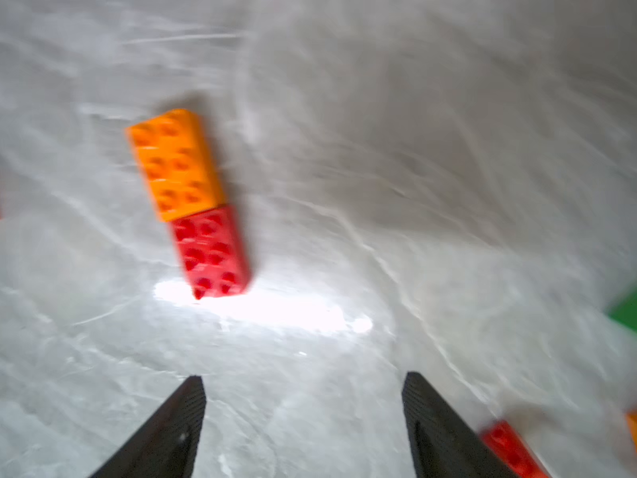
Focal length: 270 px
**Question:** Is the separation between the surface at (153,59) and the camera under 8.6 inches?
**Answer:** yes

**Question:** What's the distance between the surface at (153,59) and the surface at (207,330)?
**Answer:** About 6.1 inches.

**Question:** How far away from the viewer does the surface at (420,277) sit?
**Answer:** It's 6.5 inches away.

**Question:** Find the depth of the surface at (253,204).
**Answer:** 6.2 inches from the camera.

